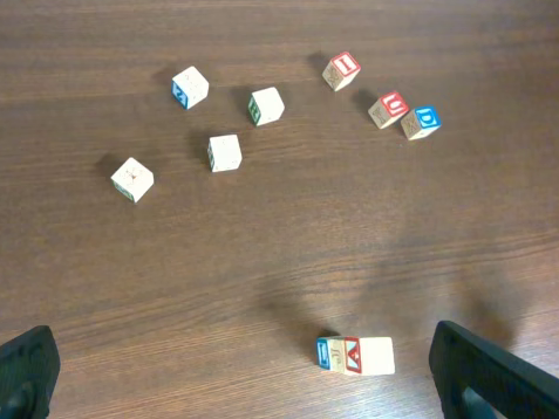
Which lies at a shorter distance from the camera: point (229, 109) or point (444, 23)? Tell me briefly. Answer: Looking at point (229, 109) and point (444, 23), the camera sits closer to point (229, 109).
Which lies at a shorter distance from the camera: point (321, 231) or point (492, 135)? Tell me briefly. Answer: Looking at point (321, 231) and point (492, 135), the camera sits closer to point (321, 231).
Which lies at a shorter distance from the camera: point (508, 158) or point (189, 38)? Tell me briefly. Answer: Looking at point (508, 158) and point (189, 38), the camera sits closer to point (189, 38).
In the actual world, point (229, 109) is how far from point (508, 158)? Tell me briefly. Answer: The direct distance between point (229, 109) and point (508, 158) works out to 39.6 centimetres.
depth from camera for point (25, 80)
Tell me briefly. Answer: From the viewpoint of this photo, point (25, 80) is 40.4 centimetres away.
